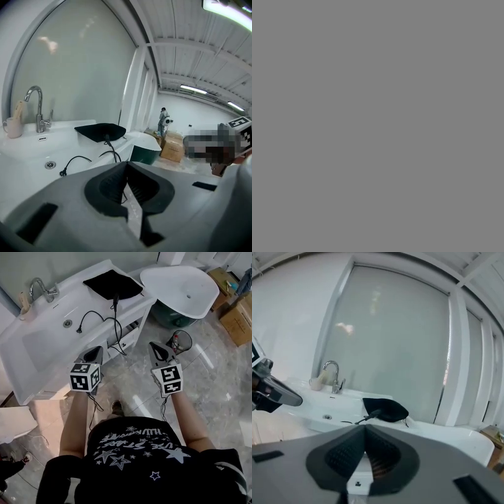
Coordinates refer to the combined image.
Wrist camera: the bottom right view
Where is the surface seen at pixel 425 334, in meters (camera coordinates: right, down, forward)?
(0.590, -0.527, 1.042)

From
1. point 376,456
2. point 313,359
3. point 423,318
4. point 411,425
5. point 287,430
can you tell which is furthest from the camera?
point 423,318

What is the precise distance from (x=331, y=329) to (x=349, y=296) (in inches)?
18.86

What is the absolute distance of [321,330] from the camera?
70.8 centimetres

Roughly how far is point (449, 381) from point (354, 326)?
1.341 meters

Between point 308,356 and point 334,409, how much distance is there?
0.526 metres

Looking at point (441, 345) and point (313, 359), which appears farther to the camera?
point (441, 345)

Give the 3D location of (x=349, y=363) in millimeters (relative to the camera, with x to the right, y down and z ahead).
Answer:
(-287, -149, 890)

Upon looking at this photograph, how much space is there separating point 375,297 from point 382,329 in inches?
16.81

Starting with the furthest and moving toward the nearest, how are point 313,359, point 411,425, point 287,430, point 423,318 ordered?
1. point 423,318
2. point 313,359
3. point 411,425
4. point 287,430

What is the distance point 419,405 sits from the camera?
108.7cm

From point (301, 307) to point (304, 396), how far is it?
3.019 ft

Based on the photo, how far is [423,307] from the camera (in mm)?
1026

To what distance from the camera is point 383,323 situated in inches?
36.79

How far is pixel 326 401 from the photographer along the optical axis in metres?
0.637

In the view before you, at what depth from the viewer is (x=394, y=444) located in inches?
2.62

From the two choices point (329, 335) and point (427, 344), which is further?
point (427, 344)

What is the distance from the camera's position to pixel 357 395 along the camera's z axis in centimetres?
77.9

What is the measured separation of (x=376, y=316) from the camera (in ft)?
3.000

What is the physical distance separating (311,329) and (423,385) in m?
1.339

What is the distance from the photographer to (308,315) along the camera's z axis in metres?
0.648

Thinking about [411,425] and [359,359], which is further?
[359,359]

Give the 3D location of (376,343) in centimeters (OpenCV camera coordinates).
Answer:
(-1.4, -35.7, 93.2)
